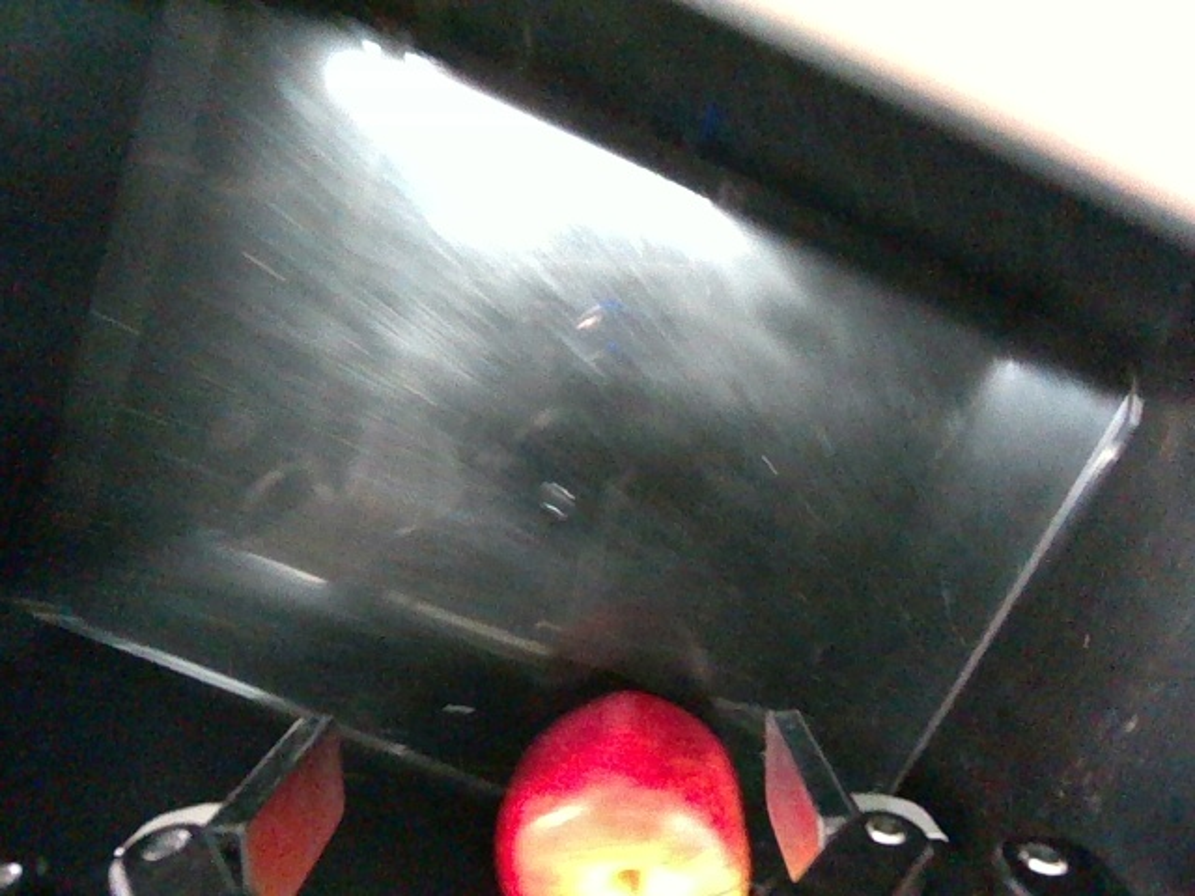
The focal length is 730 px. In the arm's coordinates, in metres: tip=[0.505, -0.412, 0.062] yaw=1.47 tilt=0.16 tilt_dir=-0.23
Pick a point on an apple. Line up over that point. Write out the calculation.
Apple: at (624, 799)
Where the gripper would land: (576, 588)
Gap right in the image ≈ 0.015 m
Gap up in the image ≈ -0.049 m
Image right, in the arm's axes = (cos(yaw), sin(yaw)) = (cos(1.47), sin(1.47)) = (0.101, 0.995)
Image up, in the arm's axes = (-sin(yaw), cos(yaw)) = (-0.995, 0.101)
Move = gap right × image right + gap up × image up = 0.015 × (0.101, 0.995) + (-0.049) × (-0.995, 0.101) = (0.050, 0.010) m
Goal = tip + move = (0.505, -0.412) + (0.050, 0.010) = (0.555, -0.402) m
Distance to move = √(0.050² + 0.010²) = 0.051 m
Lined up before moving (within 0.02 m)? 0.051 ≥ 0.02, so no
